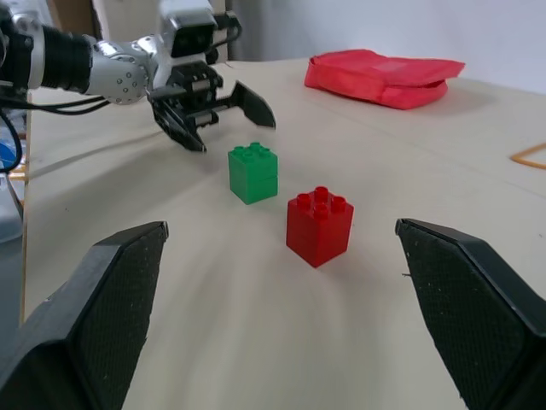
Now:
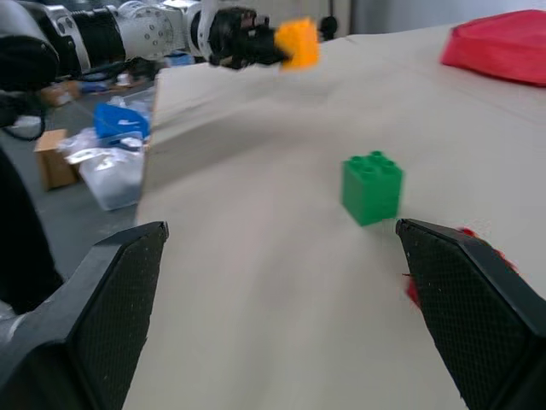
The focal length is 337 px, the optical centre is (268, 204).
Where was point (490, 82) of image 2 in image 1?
[341, 100]
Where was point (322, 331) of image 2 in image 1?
[225, 284]
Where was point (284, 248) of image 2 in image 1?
[185, 230]
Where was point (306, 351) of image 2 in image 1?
[213, 300]
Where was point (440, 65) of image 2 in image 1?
[305, 87]
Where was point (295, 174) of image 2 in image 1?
[189, 173]
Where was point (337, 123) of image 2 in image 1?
[223, 131]
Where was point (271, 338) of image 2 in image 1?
[182, 297]
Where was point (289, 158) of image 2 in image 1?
[182, 160]
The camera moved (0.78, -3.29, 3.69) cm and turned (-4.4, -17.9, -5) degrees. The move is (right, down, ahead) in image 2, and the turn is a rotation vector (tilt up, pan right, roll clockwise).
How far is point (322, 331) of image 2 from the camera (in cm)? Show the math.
Match in image 1: (225, 284)
Lens distortion: small
Without the rotation = (225, 284) rotated by (4.4, 17.9, 5) degrees = (325, 258)
Disparity in y = 258 − 331 = -73 px
Pixels from centre = 258 − 204 = 54 px
Depth = (focal length × move down − pixels from centre × move ahead) / disparity = (337 × (-3.29) − 54 × 3.69) / (-73) = (-1108.73 − 199.26) / (-73) = -1307.99 / (-73) = 17.9 cm
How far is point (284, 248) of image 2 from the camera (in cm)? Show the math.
Match in image 1: (185, 230)
Lens distortion: small
Without the rotation = (185, 230) rotated by (4.4, 17.9, 5) degrees = (291, 201)
Disparity in y = 201 − 248 = -47 px
Pixels from centre = 201 − 204 = -3 px
Depth = (focal length × move down − pixels from centre × move ahead) / disparity = (337 × (-3.29) − (-3) × 3.69) / (-47) = (-1108.73 − (-11.07)) / (-47) = -1097.66 / (-47) = 23.4 cm
